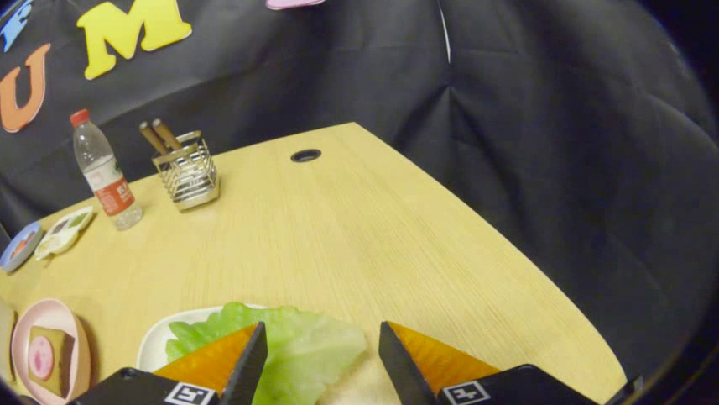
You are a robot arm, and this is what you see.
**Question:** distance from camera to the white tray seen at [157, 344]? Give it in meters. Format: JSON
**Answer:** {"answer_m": 0.152}

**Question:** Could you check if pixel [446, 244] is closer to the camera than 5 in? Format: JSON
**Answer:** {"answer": false}

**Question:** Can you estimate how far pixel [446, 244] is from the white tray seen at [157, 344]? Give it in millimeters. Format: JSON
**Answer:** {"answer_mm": 304}

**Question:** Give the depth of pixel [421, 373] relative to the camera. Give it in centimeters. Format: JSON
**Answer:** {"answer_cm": 8.6}

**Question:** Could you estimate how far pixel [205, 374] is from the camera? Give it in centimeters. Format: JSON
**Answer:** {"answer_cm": 7.3}

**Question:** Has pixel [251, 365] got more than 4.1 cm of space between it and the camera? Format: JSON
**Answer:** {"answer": true}

